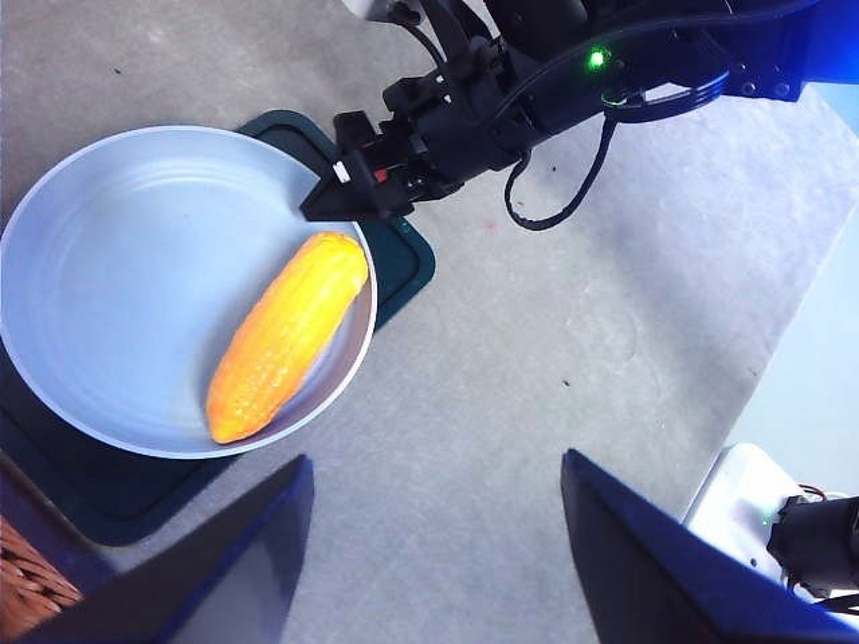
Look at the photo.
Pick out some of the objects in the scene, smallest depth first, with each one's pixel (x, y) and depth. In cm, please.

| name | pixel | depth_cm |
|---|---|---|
| brown wicker basket | [32, 592] | 25.2 |
| dark green tray | [114, 497] | 32.1 |
| yellow corn cob | [270, 354] | 32.8 |
| light blue plate | [128, 271] | 35.9 |

